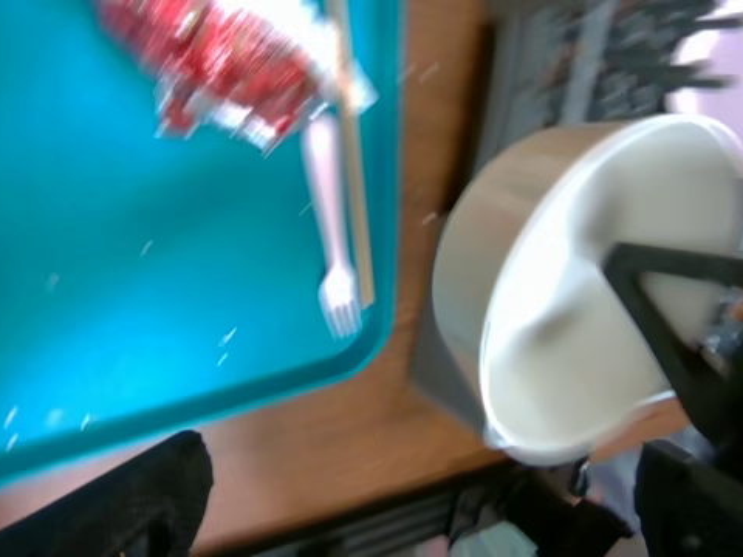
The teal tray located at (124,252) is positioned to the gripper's left.
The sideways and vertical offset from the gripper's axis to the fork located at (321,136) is 3 inches left and 0 inches up.
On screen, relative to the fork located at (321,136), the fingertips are lower.
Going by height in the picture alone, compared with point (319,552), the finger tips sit higher.
